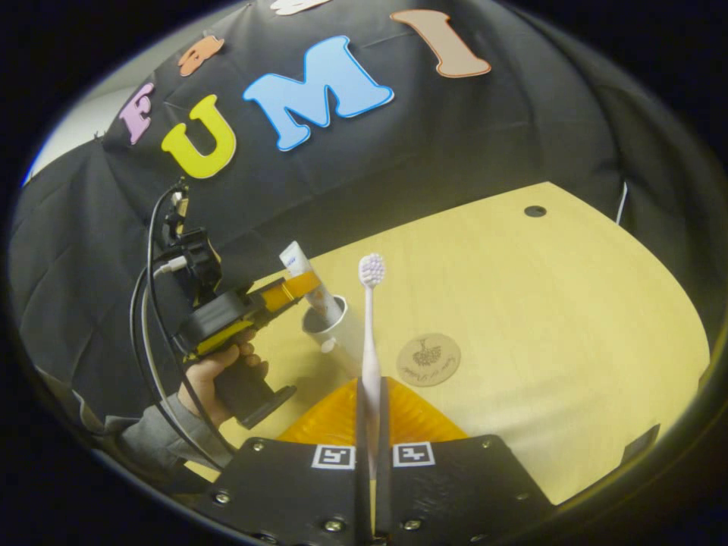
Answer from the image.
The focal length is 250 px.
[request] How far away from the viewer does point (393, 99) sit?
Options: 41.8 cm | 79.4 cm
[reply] 41.8 cm
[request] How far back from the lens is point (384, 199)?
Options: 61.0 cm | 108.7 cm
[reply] 61.0 cm
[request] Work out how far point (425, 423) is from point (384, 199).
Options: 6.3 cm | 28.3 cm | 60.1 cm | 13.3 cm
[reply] 60.1 cm
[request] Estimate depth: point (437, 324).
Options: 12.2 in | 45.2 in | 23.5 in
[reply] 12.2 in
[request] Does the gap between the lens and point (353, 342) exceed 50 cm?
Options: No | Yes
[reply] No
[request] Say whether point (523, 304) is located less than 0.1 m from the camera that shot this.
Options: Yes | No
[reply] No
